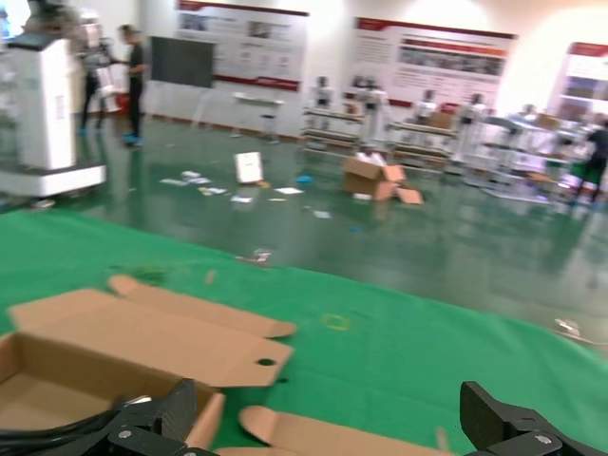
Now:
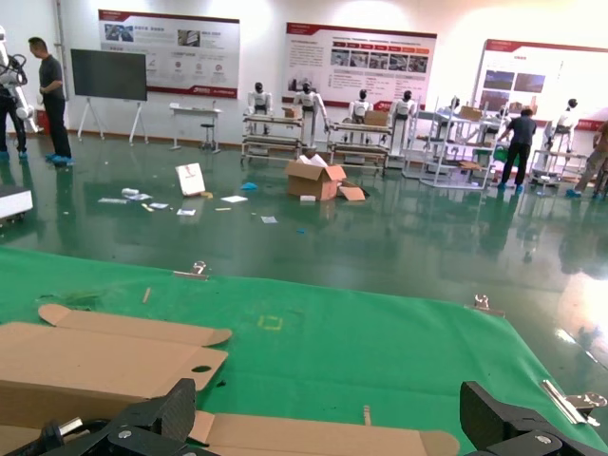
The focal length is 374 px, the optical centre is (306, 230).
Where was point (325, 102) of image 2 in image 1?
[388, 100]
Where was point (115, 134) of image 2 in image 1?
[180, 119]
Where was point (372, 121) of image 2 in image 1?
[436, 123]
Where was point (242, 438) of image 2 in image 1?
[308, 443]
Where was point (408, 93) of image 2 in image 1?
[477, 96]
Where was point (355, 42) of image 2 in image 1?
[426, 40]
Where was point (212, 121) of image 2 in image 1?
[273, 112]
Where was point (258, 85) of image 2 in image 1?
[322, 79]
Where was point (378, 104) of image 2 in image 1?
[444, 105]
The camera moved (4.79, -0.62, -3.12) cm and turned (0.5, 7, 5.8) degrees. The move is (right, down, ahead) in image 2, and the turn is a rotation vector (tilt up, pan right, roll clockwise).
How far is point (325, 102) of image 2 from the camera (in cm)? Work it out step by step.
Match in image 1: (388, 100)
Lens distortion: small
Without the rotation = (388, 100) rotated by (-0.5, -7, -5.8) degrees = (328, 101)
Shift in x = 328 − 325 = 3 px, too small to triangulate
Depth ≈ 524.7 cm
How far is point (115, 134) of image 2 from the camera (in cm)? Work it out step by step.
Match in image 1: (180, 119)
Lens distortion: small
Without the rotation = (180, 119) rotated by (-0.5, -7, -5.8) degrees = (116, 133)
Shift in x = 116 − 115 = 1 px, too small to triangulate
Depth ≈ 606.2 cm
